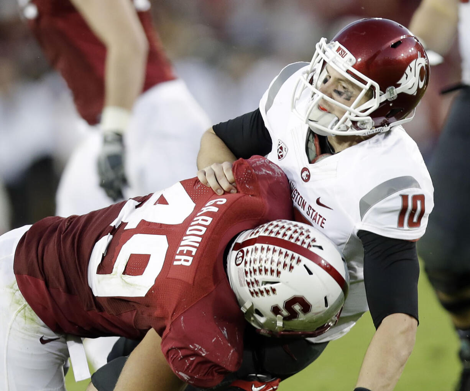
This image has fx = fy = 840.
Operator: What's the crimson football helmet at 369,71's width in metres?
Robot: 0.23 meters
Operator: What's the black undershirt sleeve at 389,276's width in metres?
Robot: 0.16 meters
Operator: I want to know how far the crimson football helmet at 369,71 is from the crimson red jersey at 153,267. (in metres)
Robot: 0.62 meters
